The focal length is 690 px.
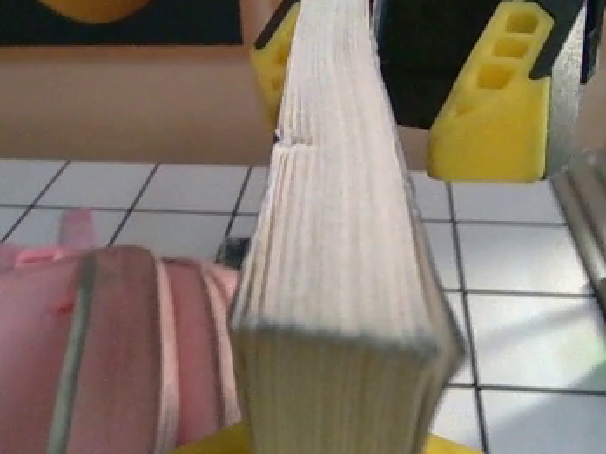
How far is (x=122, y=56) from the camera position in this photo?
729 mm

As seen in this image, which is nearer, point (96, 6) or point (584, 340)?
point (584, 340)

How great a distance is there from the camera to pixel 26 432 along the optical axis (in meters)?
0.340

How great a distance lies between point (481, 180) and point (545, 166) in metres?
0.021

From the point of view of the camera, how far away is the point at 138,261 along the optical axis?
428 millimetres

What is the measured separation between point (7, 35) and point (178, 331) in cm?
51.1

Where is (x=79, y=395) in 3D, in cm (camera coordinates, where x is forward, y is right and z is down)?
(33.5, -10.9, 8.2)

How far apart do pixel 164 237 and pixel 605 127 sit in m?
0.466

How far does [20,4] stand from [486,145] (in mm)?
657

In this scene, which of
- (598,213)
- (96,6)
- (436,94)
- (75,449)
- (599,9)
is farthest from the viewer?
(96,6)

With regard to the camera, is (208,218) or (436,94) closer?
(436,94)

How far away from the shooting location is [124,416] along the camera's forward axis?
1.072 ft

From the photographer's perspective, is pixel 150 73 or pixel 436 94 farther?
pixel 150 73

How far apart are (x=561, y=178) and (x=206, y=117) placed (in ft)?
1.230

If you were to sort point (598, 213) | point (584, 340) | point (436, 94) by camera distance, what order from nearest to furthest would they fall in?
point (436, 94) → point (584, 340) → point (598, 213)

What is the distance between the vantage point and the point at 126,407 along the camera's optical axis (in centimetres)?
33.0

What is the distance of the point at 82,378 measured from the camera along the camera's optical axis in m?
0.344

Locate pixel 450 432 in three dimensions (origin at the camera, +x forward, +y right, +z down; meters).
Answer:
(0.424, 0.090, 0.125)

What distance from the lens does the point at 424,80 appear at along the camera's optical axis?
26.8cm

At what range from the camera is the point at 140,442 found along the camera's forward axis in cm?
31.4

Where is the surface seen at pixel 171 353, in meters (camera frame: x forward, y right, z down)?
(0.352, -0.067, 0.065)

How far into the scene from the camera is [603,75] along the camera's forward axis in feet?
2.258

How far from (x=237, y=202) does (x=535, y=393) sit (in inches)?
12.87
